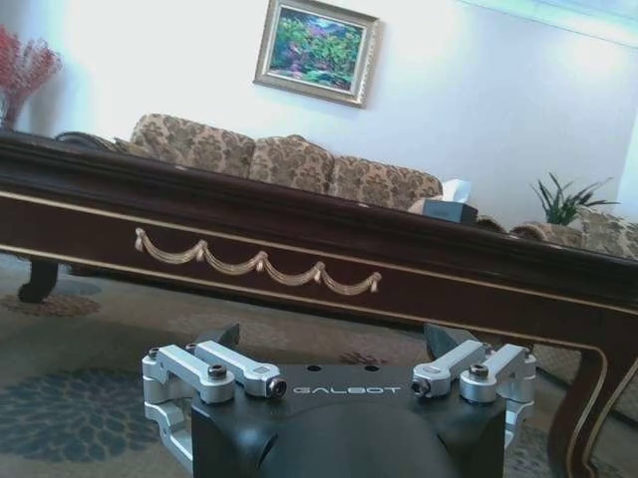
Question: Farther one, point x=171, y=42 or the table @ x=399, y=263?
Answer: point x=171, y=42

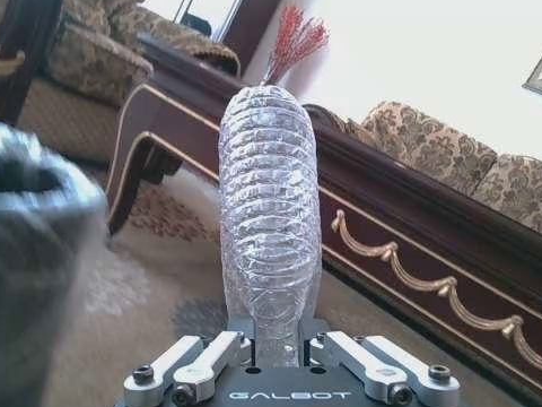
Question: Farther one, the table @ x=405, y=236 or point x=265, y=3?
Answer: point x=265, y=3

